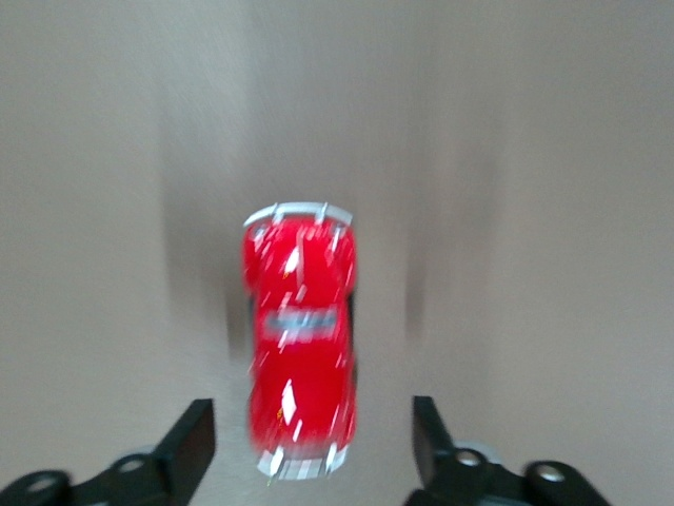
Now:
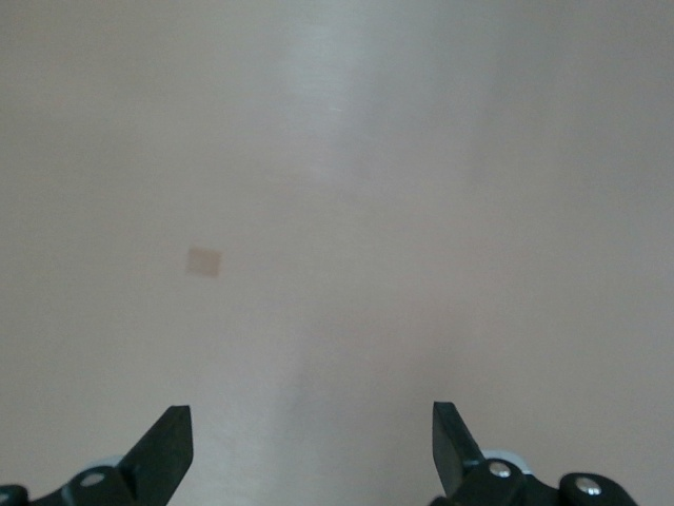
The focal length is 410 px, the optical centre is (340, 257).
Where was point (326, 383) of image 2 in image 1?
[127, 142]
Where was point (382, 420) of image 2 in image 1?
[273, 191]
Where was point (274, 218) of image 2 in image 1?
out of view
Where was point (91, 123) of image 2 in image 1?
out of view
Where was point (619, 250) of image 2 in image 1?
out of view
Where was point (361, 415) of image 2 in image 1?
[226, 194]
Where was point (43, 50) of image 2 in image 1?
out of view
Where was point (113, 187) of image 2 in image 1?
out of view
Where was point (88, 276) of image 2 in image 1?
out of view
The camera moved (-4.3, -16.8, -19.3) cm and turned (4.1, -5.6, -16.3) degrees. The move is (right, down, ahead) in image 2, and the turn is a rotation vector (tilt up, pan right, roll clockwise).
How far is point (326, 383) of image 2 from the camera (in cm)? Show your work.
In image 1: (127, 142)
Lens distortion: small
Corrected for the turn = (127, 142) rotated by (-4.1, 5.6, 16.3) degrees = (213, 131)
Shift in y = 131 - 383 = -252 px
Pixels from centre = 131 - 257 = -126 px
Depth = (focal length · move down - pixels from centre · move ahead) / shift = (410 · (-16.8) - (-126) · (-19.3)) / (-252) = (-6888 - 2431.8) / (-252) = -9319.8 / (-252) = 37.0 cm
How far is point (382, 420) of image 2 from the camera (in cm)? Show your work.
In image 1: (273, 191)
Lens distortion: small
Corrected for the turn = (273, 191) rotated by (-4.1, 5.6, 16.3) degrees = (330, 211)
Shift in y = 211 - 420 = -209 px
Pixels from centre = 211 - 257 = -46 px
Depth = (focal length · move down - pixels from centre · move ahead) / shift = (410 · (-16.8) - (-46) · (-19.3)) / (-209) = (-6888 - 887.8) / (-209) = -7775.8 / (-209) = 37.2 cm
